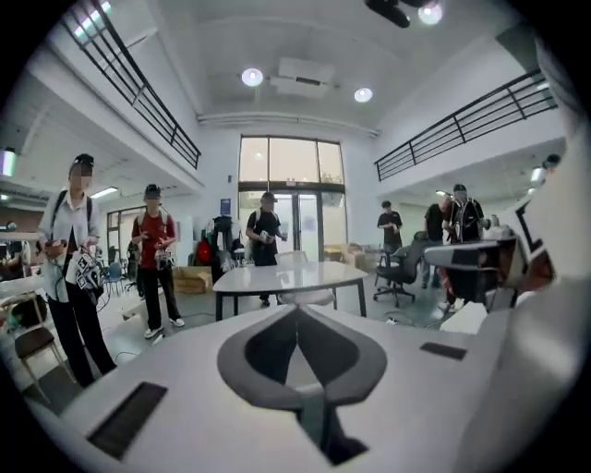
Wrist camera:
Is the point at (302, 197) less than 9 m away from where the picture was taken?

Yes.

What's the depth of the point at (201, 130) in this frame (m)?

3.55 m.

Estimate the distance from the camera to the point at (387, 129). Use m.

3.87 m.

